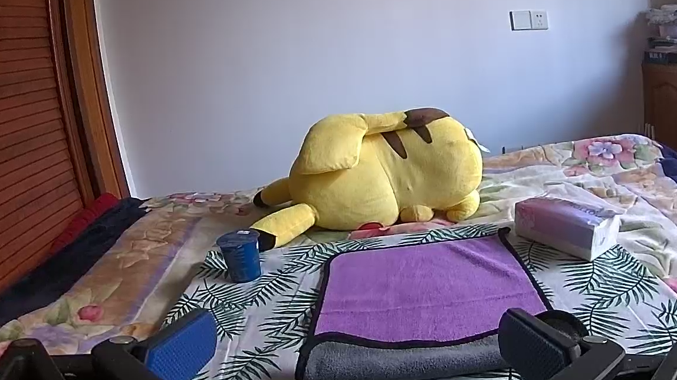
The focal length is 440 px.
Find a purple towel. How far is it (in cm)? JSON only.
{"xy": [427, 292], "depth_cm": 57.1}
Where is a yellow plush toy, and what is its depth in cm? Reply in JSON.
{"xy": [385, 173], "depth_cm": 85.8}
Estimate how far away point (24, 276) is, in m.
0.63
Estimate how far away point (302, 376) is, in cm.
41.5
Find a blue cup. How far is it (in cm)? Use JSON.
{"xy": [240, 253], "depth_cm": 64.9}
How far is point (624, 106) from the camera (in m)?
1.79
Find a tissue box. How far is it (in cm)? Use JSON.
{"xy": [569, 227], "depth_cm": 60.5}
